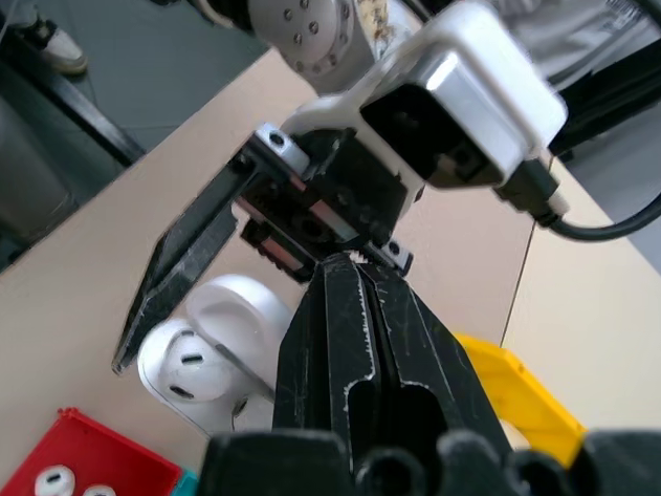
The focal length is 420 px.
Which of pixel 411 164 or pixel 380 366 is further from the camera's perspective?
pixel 411 164

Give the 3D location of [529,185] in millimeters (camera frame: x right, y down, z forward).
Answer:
(61, -19, 127)

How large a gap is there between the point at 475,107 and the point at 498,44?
1.7 centimetres

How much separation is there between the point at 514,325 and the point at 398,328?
0.46 m

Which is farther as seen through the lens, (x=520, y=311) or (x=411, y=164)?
(x=520, y=311)

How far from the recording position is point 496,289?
0.48 meters

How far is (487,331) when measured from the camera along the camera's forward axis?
44.6cm

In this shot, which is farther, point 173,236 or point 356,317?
point 173,236

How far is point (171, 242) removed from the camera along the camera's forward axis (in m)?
0.12

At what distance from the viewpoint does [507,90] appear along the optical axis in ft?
0.34

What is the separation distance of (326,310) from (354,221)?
0.07 meters

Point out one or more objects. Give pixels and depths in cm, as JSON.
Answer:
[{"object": "open lid", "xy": [232, 310], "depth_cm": 11.0}]

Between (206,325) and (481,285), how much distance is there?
1.345 ft

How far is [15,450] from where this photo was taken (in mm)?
215

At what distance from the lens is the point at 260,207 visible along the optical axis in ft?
0.50

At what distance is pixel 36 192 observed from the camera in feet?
1.32

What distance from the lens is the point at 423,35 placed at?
0.11 m

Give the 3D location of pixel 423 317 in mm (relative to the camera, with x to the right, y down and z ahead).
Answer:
(16, 12, 72)
